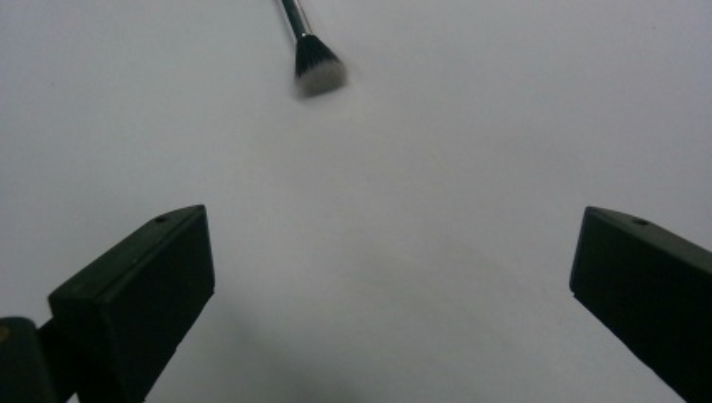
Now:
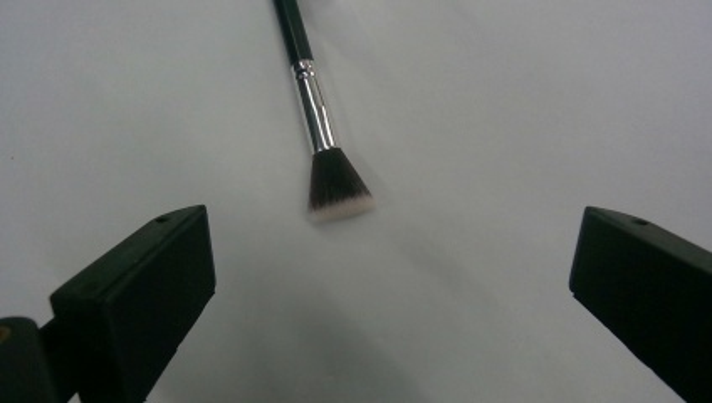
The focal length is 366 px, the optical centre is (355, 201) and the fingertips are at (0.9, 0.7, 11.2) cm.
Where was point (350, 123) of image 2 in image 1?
[325, 22]
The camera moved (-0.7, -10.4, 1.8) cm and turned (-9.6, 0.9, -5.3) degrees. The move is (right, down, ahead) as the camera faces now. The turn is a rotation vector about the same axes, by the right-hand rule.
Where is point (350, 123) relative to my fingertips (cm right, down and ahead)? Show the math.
Same point in image 1: (325, 22)
Lens distortion: small
Without the rotation = (325, 22) rotated by (9.6, -0.9, 5.3) degrees = (337, -64)
Shift in y = -64 − 123 = -187 px
Pixels from centre = -64 − 201 = -265 px
Depth = (focal length × move down − pixels from centre × move ahead) / shift = (366 × (-10.4) − (-265) × 1.8) / (-187) = (-3806.4 − (-477)) / (-187) = -3329.4 / (-187) = 17.8 cm
Right of the camera = (x − centre x) × depth / focal length = (350 − 355) × 17.8 / 366 = -0.2 cm
Down from the camera = (y − centre y) × depth / focal length = (123 − 201) × 17.8 / 366 = -3.8 cm
From the fingertips = (right, down, depth) − fingertips = (-0.2, -3.8, 17.8) − (0.9, 0.7, 11.2) = (-1.1, -4.5, 6.6) cm
Between the fingers? no
